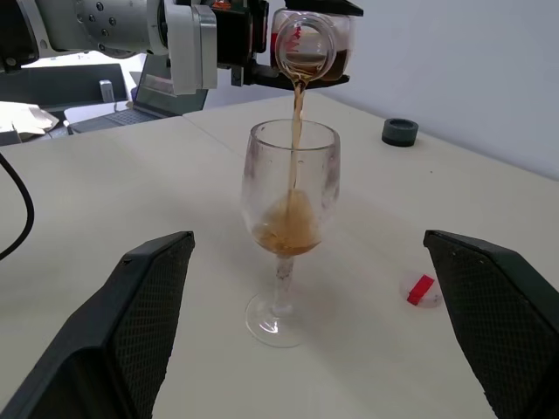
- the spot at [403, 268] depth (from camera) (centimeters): 35.8
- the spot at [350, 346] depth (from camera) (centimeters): 28.1
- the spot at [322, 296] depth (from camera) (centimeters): 32.3
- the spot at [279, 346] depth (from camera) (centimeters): 27.9
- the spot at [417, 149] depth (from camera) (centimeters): 62.0
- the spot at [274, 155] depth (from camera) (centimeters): 20.8
